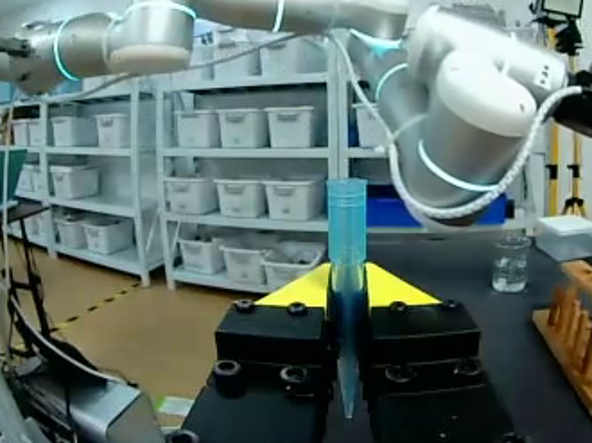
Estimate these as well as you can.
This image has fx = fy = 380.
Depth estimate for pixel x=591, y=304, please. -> About 0.44 m.
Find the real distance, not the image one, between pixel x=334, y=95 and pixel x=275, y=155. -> Around 0.48 m.
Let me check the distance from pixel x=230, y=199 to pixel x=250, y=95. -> Straight line: 0.79 m.
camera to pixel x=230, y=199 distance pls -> 2.29 m.
